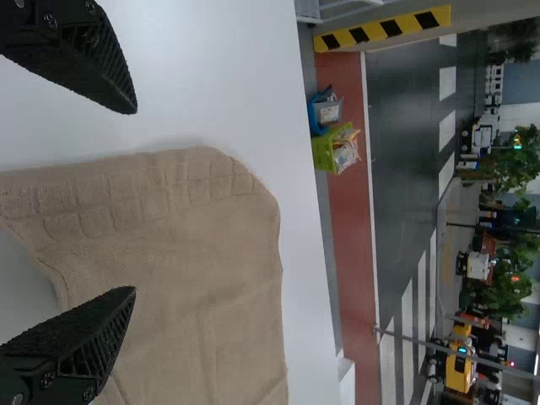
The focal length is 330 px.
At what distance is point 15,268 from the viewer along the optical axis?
0.25 m

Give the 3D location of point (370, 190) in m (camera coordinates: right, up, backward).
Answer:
(0.983, 0.088, -3.215)

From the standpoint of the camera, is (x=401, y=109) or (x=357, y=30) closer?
(x=357, y=30)

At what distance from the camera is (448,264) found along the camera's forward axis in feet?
23.83

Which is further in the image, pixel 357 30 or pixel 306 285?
pixel 357 30

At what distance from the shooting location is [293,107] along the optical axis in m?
0.54

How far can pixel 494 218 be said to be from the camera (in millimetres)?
7455

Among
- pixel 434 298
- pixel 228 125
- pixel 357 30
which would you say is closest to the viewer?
pixel 228 125

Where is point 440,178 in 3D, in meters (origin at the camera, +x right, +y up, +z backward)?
(3.239, 0.397, -6.260)

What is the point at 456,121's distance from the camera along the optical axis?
7.61 meters

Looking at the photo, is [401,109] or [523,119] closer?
[401,109]

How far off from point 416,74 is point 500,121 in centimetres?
796.9

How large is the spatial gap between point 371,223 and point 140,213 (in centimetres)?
318.6

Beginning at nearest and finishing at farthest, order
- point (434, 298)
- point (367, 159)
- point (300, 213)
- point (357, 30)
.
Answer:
point (300, 213) → point (357, 30) → point (367, 159) → point (434, 298)

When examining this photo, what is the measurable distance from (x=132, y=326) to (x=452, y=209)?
7942mm

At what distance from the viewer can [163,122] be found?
0.34 m

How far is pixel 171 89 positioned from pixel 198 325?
0.27 m

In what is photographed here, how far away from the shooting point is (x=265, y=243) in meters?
0.49

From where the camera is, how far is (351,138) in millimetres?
2091

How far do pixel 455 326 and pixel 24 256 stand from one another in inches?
373.38

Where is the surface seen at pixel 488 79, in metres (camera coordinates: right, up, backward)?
(7.019, 3.829, -10.485)

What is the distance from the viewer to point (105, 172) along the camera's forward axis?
29.9cm

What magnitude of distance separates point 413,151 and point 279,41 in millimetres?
4517
